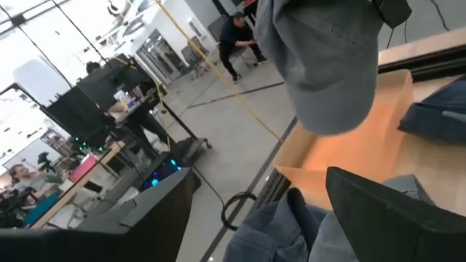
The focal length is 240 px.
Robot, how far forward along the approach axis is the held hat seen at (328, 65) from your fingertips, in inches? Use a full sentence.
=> The held hat seen at (328, 65) lies ahead of the gripper tips, along the gripper axis, by 7.3 in.
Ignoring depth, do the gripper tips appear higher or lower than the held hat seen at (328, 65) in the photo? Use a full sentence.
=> In the photo, the gripper tips appear lower than the held hat seen at (328, 65).
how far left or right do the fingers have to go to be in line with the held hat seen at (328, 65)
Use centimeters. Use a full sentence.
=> The lateral shift required before the jaws line up with the held hat seen at (328, 65) is 9.8 cm to the right.
